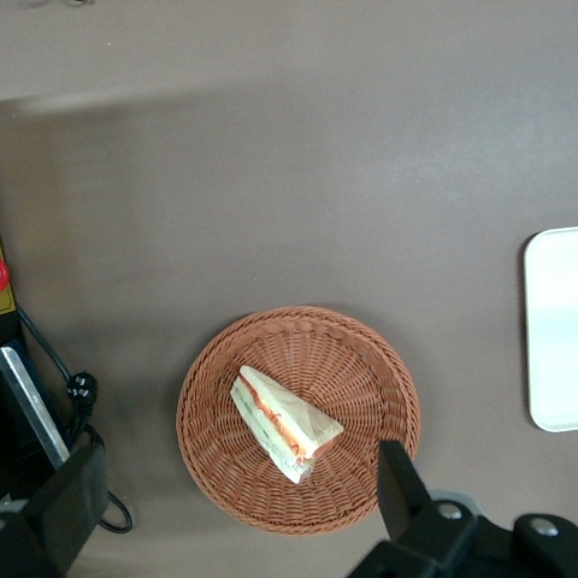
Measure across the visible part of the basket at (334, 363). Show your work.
True span ≈ 29.0 cm
Edges: (229, 513), (363, 324)
Span in the image = √((363 - 229)² + (513 - 324)²) = 232 px
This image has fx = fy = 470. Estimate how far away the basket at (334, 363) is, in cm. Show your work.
Distance = focal length · true span / span in the image = 470 · 29.0 / 232 = 58.8 cm
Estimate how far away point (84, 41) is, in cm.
54.8
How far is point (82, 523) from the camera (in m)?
0.129
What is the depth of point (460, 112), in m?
0.558
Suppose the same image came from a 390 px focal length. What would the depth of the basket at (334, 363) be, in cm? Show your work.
Distance = focal length · true span / span in the image = 390 · 29.0 / 232 = 48.8 cm
